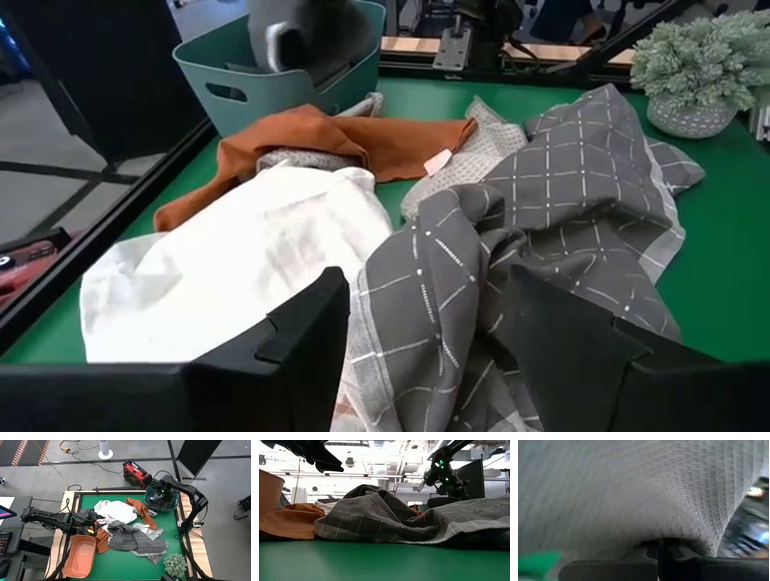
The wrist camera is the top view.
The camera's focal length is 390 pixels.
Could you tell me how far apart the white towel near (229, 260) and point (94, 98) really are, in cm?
Best guess: 200.7 centimetres.

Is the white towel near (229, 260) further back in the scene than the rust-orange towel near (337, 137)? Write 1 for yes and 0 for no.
0

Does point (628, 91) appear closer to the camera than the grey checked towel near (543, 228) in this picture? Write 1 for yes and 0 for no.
0

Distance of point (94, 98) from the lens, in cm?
174.7 centimetres or so.

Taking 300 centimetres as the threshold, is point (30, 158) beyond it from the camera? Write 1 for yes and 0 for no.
0

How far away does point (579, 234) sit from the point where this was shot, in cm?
35.6 centimetres from the camera.

